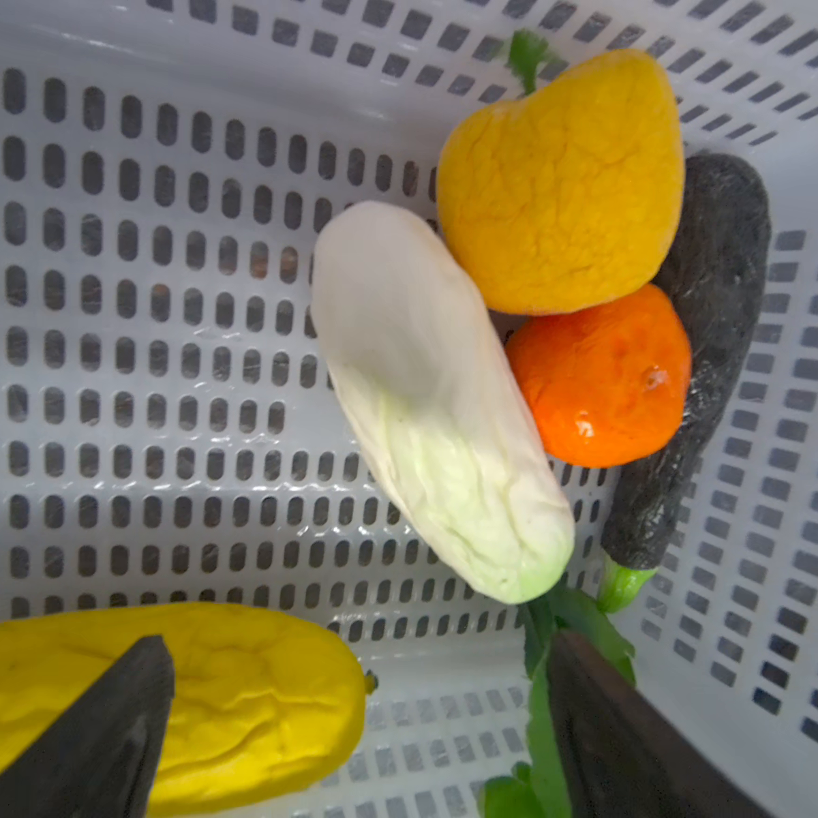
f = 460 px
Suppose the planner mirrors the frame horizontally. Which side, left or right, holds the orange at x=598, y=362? Left
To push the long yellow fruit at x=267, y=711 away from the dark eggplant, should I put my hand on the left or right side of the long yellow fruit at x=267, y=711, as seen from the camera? Right
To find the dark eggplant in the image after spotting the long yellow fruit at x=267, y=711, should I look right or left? Right
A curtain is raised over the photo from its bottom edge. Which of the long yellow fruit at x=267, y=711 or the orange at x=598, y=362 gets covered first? The long yellow fruit
